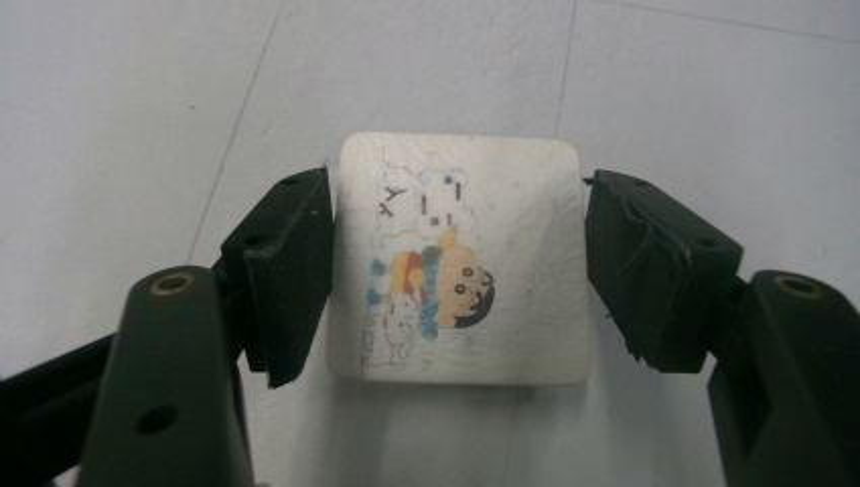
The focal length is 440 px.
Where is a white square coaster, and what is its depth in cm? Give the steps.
Pixel: (457, 303)
Endpoints: (336, 256), (586, 261)
Size in the image = sqrt((586 - 336)^2 + (261 - 256)^2) = 250 px
Actual size: about 5.2 cm
Distance = focal length * actual size / size in the image = 440 * 5.2 / 250 = 9.2 cm
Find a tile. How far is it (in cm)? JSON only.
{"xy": [126, 76], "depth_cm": 13.2}
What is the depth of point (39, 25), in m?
0.14
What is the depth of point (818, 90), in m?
0.13
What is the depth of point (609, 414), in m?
0.10
